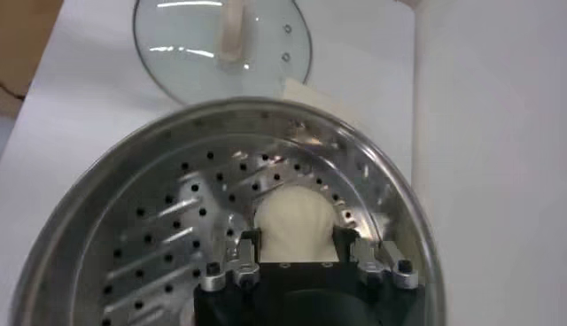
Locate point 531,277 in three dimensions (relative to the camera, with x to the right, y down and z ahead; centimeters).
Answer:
(28.1, 12.5, 33.1)

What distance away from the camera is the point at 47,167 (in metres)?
0.37

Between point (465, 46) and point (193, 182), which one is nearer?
point (193, 182)

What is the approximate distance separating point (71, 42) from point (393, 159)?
21.10 inches

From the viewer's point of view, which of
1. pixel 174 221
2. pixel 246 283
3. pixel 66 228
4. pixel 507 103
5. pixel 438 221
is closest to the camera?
pixel 246 283

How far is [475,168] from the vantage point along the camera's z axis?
1.392 ft

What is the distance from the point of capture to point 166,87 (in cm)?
43.1

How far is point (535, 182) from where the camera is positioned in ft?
1.14

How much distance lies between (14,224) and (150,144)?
0.24 m

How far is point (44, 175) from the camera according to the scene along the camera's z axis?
364 mm

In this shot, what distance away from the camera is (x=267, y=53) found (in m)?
0.49

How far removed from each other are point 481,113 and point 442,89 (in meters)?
0.10

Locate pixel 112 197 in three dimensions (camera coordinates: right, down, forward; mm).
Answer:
(-150, 26, 252)

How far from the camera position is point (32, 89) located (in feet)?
1.25

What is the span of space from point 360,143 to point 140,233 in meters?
0.22

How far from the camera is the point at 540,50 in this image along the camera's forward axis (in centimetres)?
37.3

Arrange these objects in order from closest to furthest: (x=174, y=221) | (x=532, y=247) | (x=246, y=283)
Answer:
(x=246, y=283) < (x=174, y=221) < (x=532, y=247)

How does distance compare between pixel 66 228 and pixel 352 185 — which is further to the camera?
pixel 352 185

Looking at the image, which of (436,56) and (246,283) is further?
(436,56)

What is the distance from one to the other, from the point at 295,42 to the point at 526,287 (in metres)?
0.48

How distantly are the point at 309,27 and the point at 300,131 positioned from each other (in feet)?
1.10

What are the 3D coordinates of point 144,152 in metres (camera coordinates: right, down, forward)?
(-0.125, -0.014, 0.257)

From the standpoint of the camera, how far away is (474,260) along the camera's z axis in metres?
0.40
